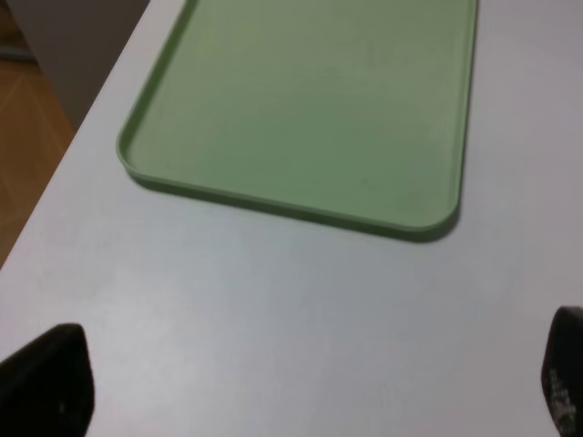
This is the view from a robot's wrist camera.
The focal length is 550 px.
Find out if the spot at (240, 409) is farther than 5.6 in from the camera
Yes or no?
yes
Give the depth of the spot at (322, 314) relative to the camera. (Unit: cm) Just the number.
37.0
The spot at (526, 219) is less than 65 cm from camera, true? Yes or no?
yes
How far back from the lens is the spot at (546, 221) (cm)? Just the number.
40.9
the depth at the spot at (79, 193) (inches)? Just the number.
16.6
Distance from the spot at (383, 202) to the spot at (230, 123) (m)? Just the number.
0.142
